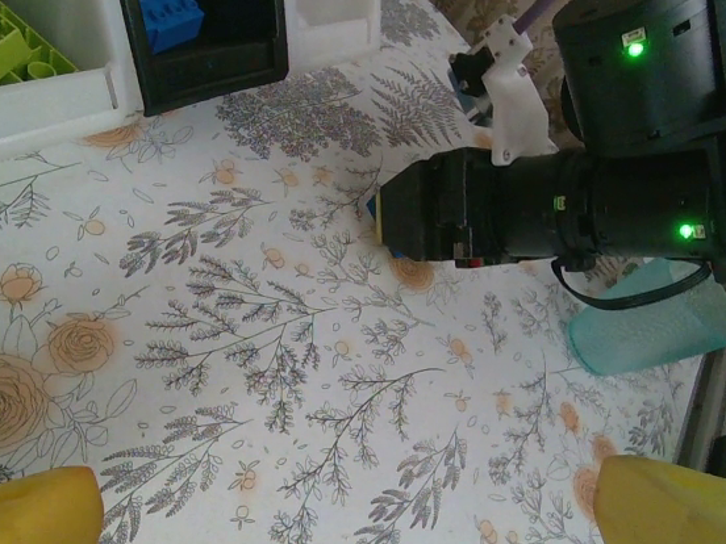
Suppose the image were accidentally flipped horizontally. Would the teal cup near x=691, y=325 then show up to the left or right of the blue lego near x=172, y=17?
left
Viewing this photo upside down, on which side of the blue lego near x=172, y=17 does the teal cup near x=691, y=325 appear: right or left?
left
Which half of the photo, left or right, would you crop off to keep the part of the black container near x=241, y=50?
right
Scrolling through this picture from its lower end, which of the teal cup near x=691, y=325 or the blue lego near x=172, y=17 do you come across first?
the teal cup
